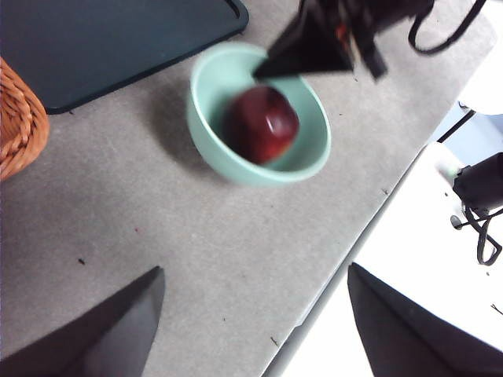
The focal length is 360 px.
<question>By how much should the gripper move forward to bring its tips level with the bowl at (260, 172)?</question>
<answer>15.3 cm</answer>
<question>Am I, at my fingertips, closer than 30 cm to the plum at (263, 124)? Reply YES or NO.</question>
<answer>YES</answer>
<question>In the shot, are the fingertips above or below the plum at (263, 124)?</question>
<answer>below</answer>
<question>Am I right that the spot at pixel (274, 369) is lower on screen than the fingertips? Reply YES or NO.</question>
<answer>YES</answer>
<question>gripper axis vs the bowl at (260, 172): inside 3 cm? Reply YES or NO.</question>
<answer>YES</answer>
